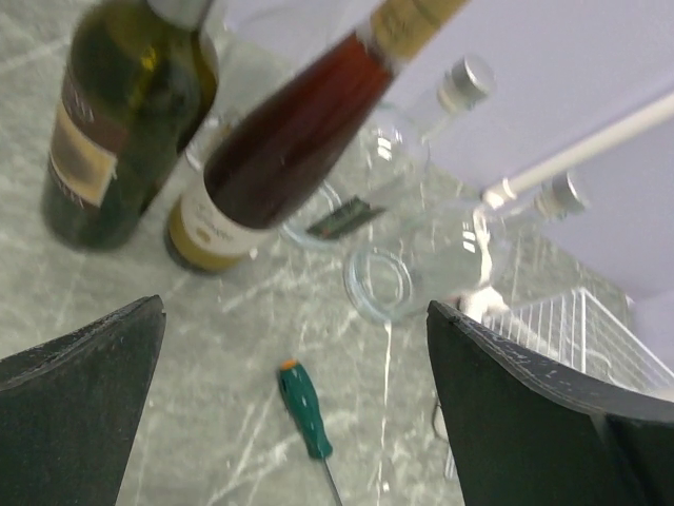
- the surface at x=499, y=257 depth from viewpoint (centimeters): 41.5
- camera-to-surface at x=381, y=334 distance (centimeters): 50.3
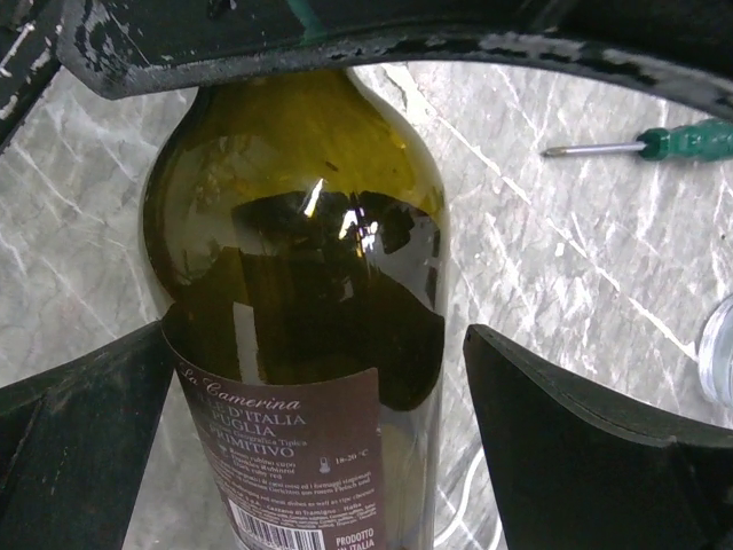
- the surface at x=123, y=214 depth from viewpoint (centimeters): 19.2
- camera-to-surface at x=321, y=497 distance (centimeters): 12.2
